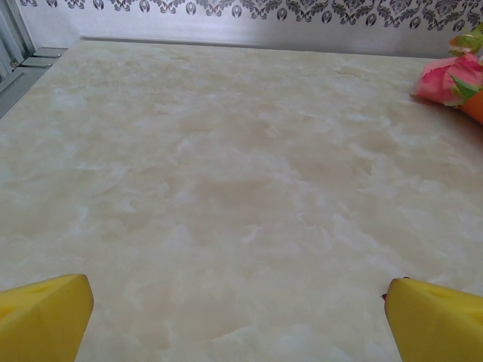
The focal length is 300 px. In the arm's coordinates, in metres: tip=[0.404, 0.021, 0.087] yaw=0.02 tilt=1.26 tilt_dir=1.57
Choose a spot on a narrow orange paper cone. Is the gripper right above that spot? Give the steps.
Narrow orange paper cone: pixel (473, 105)
Spot straight below the gripper: (227, 361)
Gap right in the image ≈ 0.227 m
Gap up in the image ≈ 0.213 m
Image right, in the arm's axes = (cos(yaw), sin(yaw)) = (cos(0.02), sin(0.02)) = (1.000, 0.020)
Image up, in the arm's axes = (-sin(yaw), cos(yaw)) = (-0.020, 1.000)
Move = gap right · image right + gap up · image up = 0.227 · (1.000, 0.020) + 0.213 · (-0.020, 1.000) = (0.223, 0.218) m
Goal = tip + move = (0.404, 0.021) + (0.223, 0.218) = (0.627, 0.239) m
Length of the move = √(0.223² + 0.218²) = 0.312 m
Lined up (within 0.02 m)? 0.312 ≥ 0.02, so no
